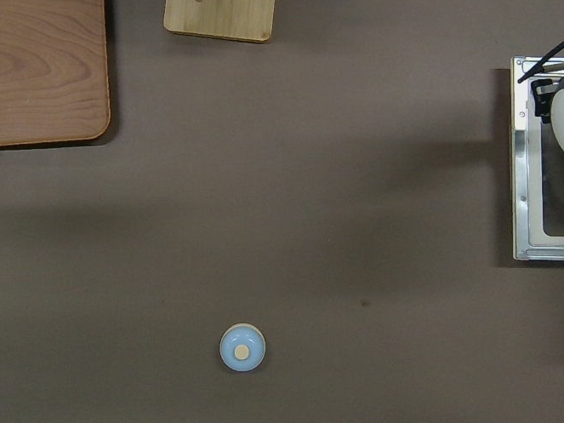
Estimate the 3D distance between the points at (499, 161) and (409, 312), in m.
0.257
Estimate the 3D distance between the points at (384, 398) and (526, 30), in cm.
58.1
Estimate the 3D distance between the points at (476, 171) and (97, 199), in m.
0.555
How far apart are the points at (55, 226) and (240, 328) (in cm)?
30.4
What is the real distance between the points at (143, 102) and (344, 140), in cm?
30.3
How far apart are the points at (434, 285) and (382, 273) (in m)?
0.077
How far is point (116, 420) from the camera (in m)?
0.817
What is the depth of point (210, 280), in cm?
84.2
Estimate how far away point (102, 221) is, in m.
0.845
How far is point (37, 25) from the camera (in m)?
0.863
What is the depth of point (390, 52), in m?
0.874
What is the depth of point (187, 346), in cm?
83.1
